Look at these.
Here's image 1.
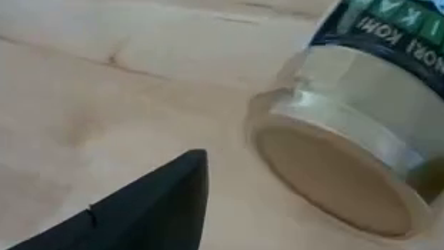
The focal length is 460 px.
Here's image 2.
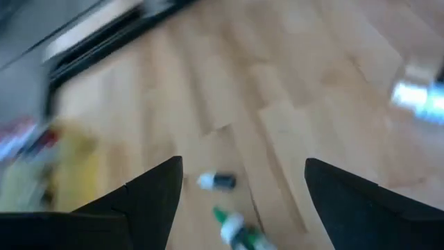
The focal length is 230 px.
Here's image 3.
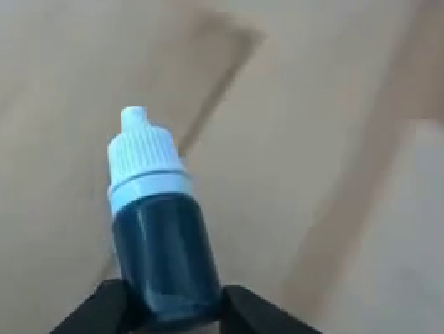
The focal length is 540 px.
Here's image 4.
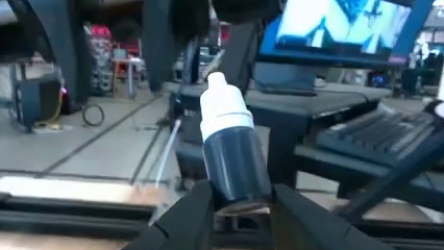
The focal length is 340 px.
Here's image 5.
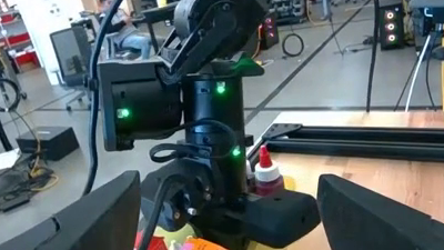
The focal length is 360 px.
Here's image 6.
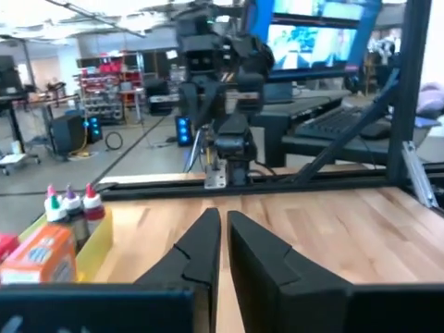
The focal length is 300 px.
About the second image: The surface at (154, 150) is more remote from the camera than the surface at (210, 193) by 6 centimeters.
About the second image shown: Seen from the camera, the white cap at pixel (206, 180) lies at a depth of 28 centimeters.
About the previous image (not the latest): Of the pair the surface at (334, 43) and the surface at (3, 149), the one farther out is the surface at (334, 43).
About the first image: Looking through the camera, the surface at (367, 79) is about 11 centimeters away.
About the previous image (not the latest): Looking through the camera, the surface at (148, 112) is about 30 centimeters away.
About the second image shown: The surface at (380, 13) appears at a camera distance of 28 centimeters.
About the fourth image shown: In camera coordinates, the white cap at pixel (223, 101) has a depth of 11 centimeters.
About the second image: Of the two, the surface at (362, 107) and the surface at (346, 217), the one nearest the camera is the surface at (346, 217).
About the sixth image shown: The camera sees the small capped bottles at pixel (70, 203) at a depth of 49 centimeters.
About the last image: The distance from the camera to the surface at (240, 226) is 9 centimeters.
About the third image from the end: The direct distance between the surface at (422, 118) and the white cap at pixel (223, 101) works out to 96 centimeters.
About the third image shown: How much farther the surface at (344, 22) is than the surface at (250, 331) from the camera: 7 centimeters.
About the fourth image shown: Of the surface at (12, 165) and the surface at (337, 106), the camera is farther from the surface at (12, 165).
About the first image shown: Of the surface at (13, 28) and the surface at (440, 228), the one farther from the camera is the surface at (13, 28).
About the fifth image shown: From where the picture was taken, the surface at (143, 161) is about 275 centimeters away.
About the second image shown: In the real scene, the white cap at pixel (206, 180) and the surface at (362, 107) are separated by 20 centimeters, point to point.
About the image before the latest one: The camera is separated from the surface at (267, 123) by 290 centimeters.
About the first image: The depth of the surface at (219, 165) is 18 centimeters.
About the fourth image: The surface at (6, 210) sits 47 centimeters from the camera.
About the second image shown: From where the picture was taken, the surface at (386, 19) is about 28 centimeters away.
